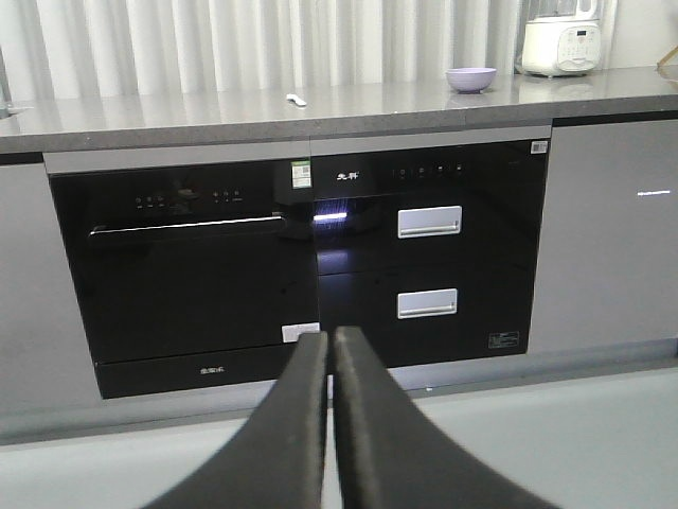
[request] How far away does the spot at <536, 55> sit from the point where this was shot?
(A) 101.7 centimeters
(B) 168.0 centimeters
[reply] B
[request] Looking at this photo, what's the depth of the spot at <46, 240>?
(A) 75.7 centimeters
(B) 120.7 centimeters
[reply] B
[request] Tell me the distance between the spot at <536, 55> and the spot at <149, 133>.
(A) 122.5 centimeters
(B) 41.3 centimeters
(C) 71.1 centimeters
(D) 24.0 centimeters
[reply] A
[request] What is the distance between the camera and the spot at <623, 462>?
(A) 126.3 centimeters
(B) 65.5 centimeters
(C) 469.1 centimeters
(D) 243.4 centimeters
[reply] A
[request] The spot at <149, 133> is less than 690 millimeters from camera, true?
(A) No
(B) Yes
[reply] A
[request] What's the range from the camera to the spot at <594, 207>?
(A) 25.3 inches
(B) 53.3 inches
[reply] B
